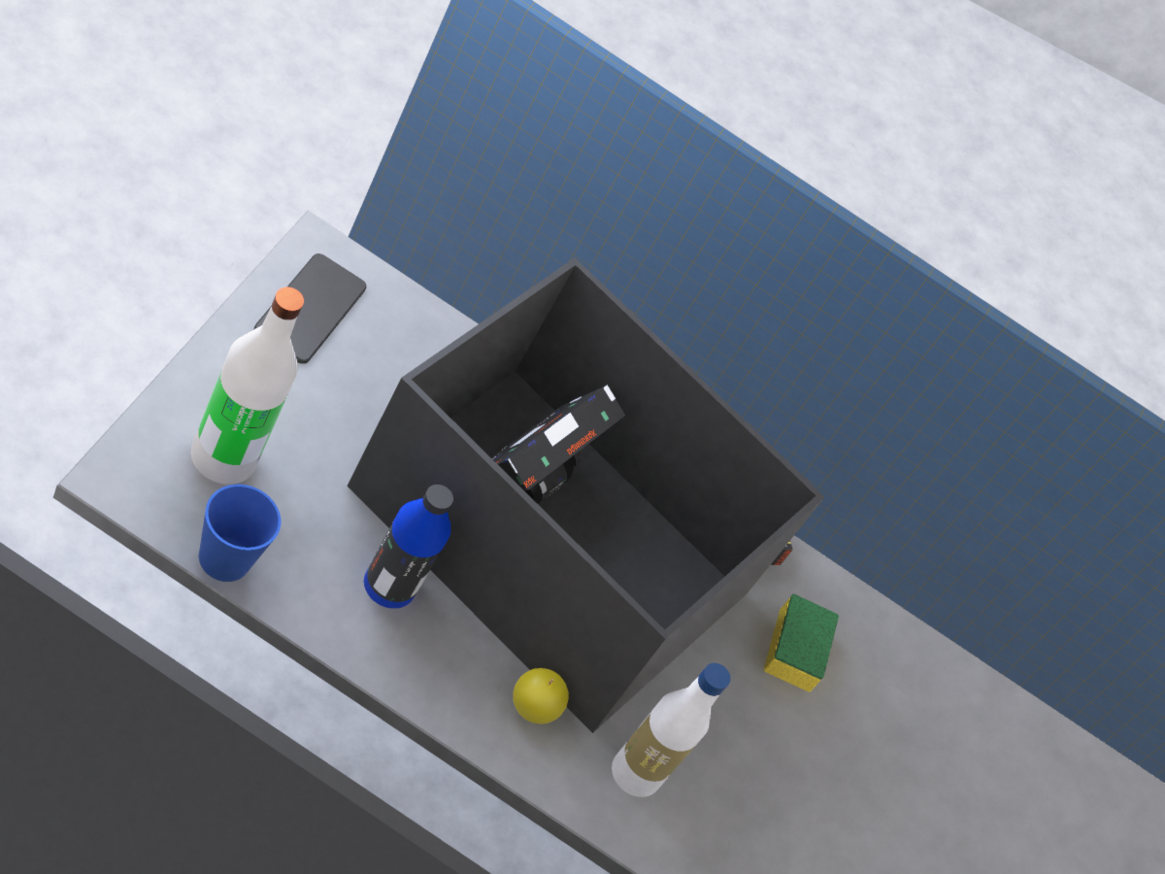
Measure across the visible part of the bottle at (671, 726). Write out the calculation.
Real span ≈ 5.8 cm
Endpoints: (652, 711), (694, 745)
Span in pixels = sqrt((694 - 652)^2 + (745 - 711)^2) = 54 px
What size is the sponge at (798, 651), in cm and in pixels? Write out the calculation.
Real span ≈ 10.3 cm
Endpoints: (790, 682), (812, 602)
Span in pixels = sqrt((812 - 790)^2 + (682 - 602)^2) = 83 px
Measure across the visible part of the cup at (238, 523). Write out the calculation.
Real span ≈ 10.4 cm
Endpoints: (202, 567), (263, 493)
Span in pixels = sqrt((263 - 202)^2 + (567 - 493)^2) = 96 px
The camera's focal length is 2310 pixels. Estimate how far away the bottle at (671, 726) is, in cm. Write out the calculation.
Depth = focal length * real span / span in pixels = 2310 * 5.8 / 54 = 248.1 cm
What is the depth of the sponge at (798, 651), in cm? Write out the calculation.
Depth = focal length * real span / span in pixels = 2310 * 10.3 / 83 = 286.7 cm
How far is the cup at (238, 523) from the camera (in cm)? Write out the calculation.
Depth = focal length * real span / span in pixels = 2310 * 10.4 / 96 = 250.2 cm
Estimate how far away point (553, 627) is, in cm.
253.3
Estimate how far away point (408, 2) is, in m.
4.470
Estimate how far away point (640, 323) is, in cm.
265.1
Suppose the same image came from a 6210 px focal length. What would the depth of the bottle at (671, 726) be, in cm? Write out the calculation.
Depth = focal length * real span / span in pixels = 6210 * 5.8 / 54 = 667.0 cm
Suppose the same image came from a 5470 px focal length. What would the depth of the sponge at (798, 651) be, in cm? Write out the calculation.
Depth = focal length * real span / span in pixels = 5470 * 10.3 / 83 = 678.8 cm
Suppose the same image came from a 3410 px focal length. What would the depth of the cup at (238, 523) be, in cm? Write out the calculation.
Depth = focal length * real span / span in pixels = 3410 * 10.4 / 96 = 369.4 cm
